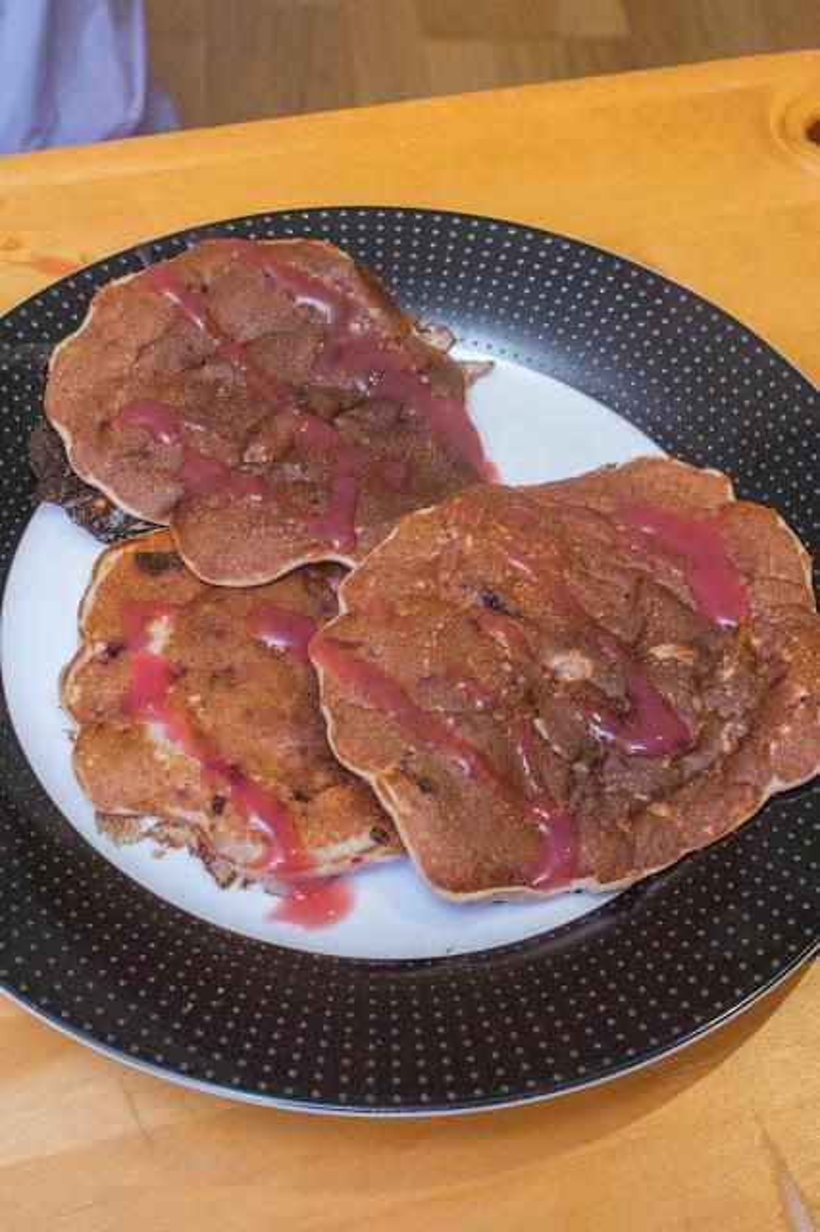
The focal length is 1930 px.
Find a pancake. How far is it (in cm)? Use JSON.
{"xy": [262, 409], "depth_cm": 57.3}
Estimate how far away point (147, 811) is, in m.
0.52
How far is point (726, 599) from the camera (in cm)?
54.7
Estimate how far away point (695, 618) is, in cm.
54.2
